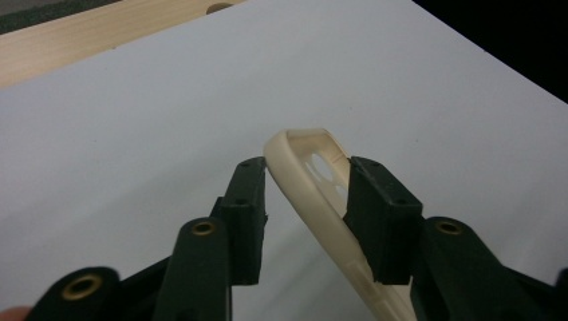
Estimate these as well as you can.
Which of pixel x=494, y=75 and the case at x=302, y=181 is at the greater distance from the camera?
Pixel x=494, y=75.
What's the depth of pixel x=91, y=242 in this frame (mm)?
200 mm.
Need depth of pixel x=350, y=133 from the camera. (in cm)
29.0 cm.
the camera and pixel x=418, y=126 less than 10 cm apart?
No.
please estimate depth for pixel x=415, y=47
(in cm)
37.9 cm.
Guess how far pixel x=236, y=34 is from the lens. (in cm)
33.5 cm.
